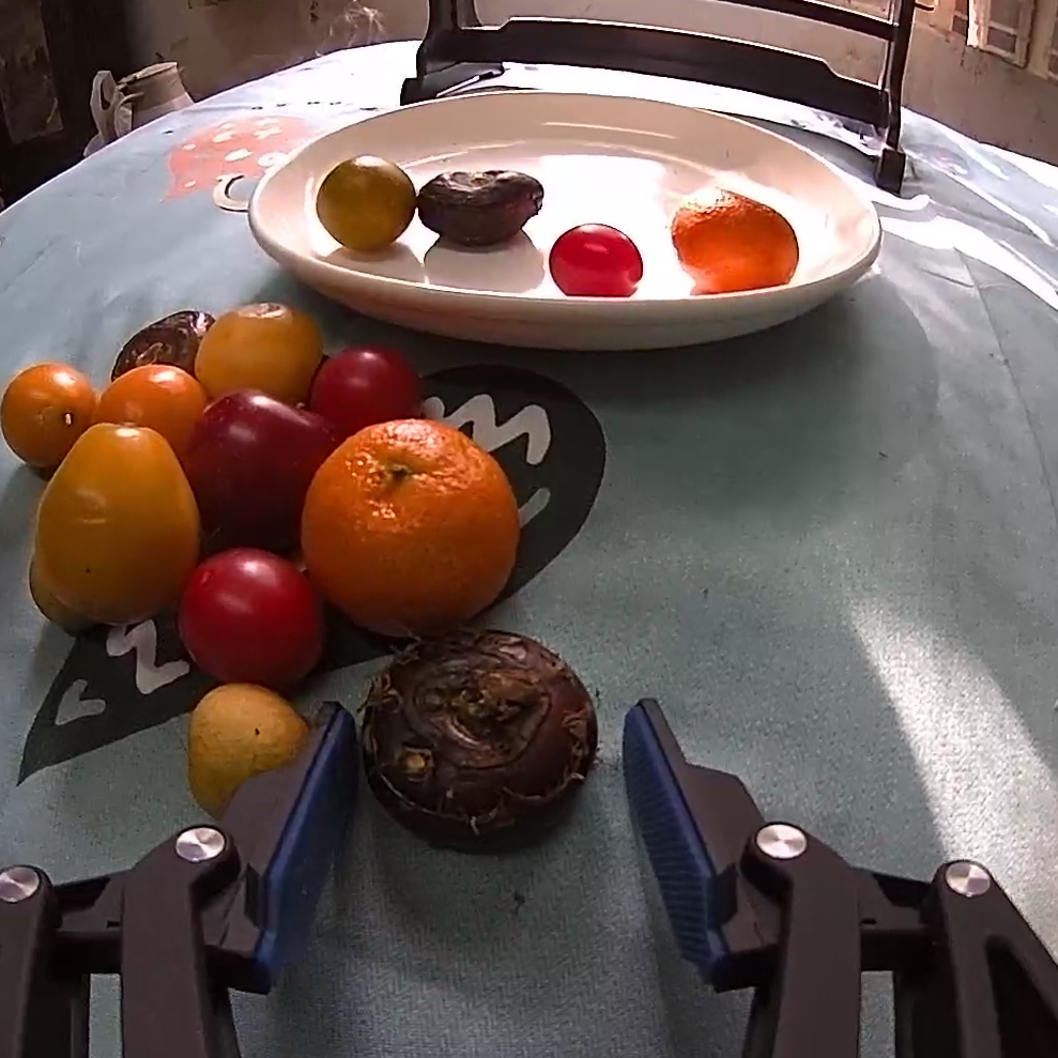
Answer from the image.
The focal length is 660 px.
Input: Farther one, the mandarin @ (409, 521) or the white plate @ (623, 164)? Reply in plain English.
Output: From the camera's viewpoint, the farther of the mandarin @ (409, 521) and the white plate @ (623, 164) is the white plate.
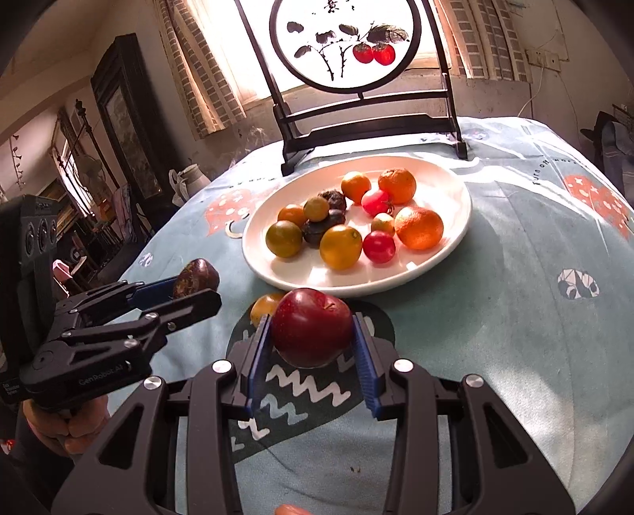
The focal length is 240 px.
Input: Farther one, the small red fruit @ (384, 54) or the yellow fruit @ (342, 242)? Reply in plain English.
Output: From the camera's viewpoint, the farther of the small red fruit @ (384, 54) and the yellow fruit @ (342, 242) is the small red fruit.
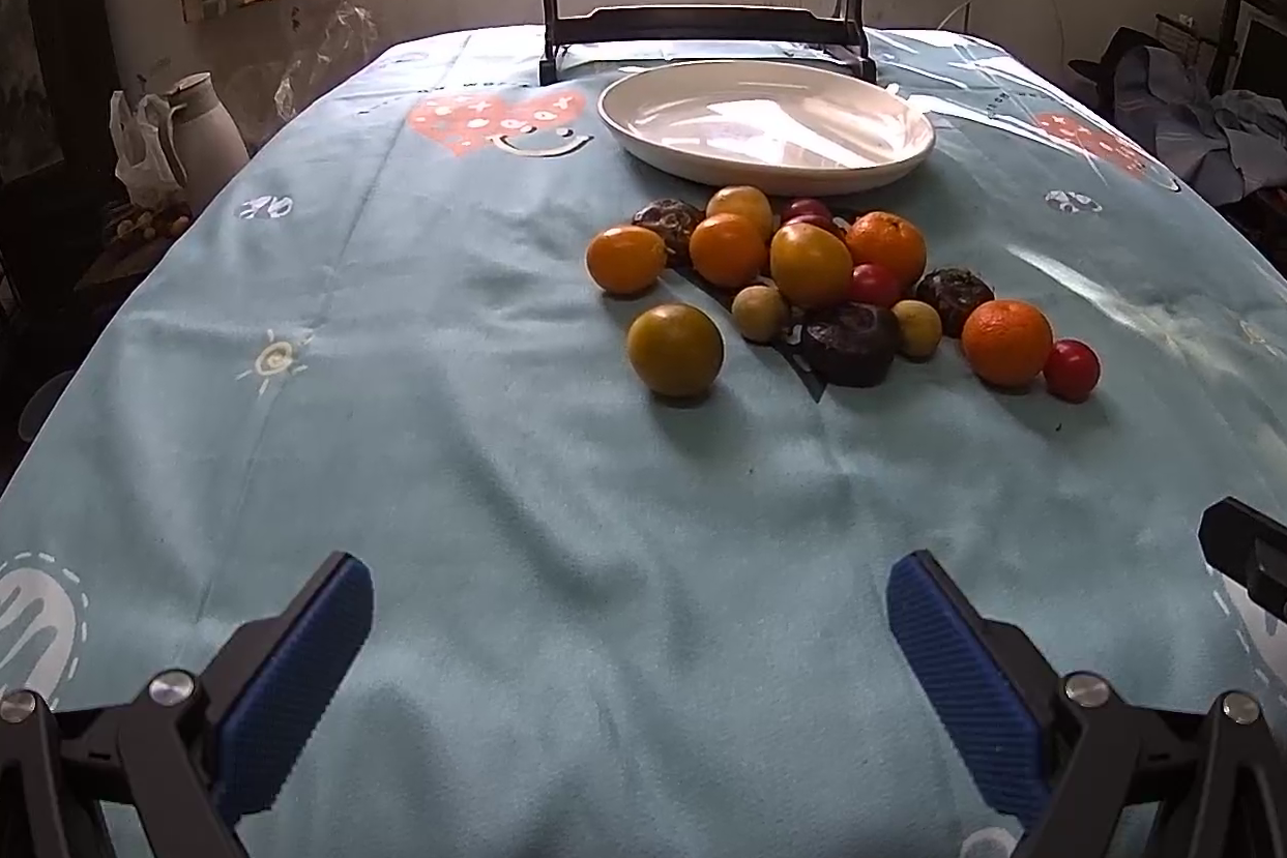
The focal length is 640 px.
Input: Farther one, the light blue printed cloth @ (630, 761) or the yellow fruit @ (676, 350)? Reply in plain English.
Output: From the camera's viewpoint, the farther of the light blue printed cloth @ (630, 761) and the yellow fruit @ (676, 350) is the yellow fruit.
